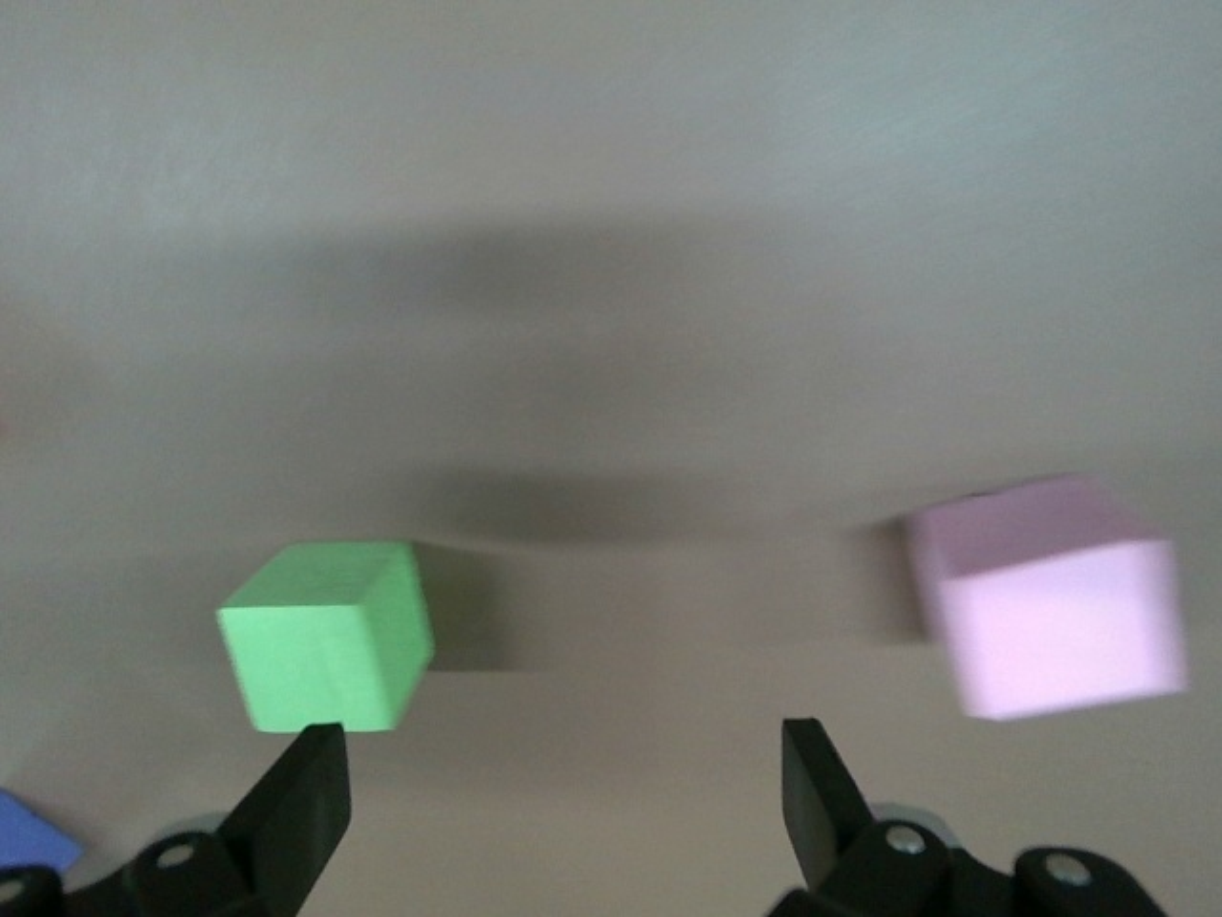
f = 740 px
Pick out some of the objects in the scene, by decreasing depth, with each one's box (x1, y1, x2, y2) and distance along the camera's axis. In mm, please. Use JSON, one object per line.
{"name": "green cube", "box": [218, 543, 433, 732], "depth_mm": 285}
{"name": "pink cube", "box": [909, 478, 1188, 720], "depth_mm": 247}

